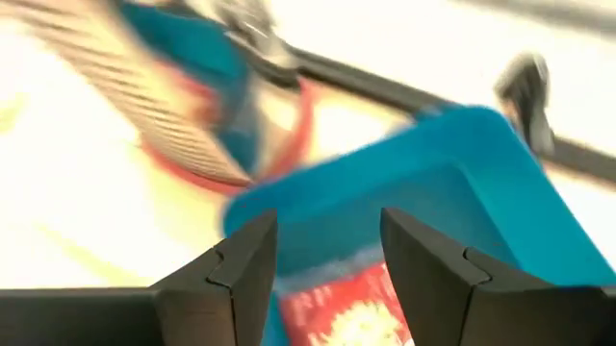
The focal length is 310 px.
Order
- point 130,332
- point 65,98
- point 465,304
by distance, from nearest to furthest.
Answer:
point 130,332 → point 465,304 → point 65,98

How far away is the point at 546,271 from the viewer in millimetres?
211

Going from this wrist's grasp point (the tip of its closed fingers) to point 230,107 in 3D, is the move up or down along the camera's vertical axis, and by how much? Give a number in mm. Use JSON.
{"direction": "up", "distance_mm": 55}

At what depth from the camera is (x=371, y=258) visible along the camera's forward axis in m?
0.232

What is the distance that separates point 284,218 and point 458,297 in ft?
0.651

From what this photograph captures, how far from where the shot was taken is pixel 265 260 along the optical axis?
0.084 metres

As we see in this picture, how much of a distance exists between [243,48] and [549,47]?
0.860 feet

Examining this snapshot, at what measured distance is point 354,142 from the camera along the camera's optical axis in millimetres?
265

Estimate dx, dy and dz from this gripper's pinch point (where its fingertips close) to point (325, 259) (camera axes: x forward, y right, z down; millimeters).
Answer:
(130, 4, 49)

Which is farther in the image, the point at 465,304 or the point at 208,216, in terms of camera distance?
the point at 208,216

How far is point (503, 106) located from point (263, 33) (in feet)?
0.636

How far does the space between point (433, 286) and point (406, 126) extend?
181 mm

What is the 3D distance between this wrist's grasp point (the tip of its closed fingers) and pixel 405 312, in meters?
0.035

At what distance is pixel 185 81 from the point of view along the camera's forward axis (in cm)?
14.9

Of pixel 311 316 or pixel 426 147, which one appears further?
pixel 426 147

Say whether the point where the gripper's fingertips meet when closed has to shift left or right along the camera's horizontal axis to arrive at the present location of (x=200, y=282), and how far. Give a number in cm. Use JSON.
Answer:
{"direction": "left", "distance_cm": 3.1}

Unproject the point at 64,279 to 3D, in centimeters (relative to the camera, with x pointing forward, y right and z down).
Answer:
(26.8, -21.0, 9.4)

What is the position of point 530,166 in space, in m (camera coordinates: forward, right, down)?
(0.183, 0.132, -0.003)

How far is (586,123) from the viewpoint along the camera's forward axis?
0.778ft

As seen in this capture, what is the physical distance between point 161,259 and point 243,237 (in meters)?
0.217

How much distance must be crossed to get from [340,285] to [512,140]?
138 millimetres

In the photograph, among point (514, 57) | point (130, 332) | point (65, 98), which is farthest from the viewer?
point (65, 98)

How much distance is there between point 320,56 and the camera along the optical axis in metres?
0.291

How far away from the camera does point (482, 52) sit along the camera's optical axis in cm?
27.1

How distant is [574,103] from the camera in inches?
9.60

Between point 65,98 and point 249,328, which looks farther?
point 65,98

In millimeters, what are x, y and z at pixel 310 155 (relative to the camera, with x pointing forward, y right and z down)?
(267, 3, -14)
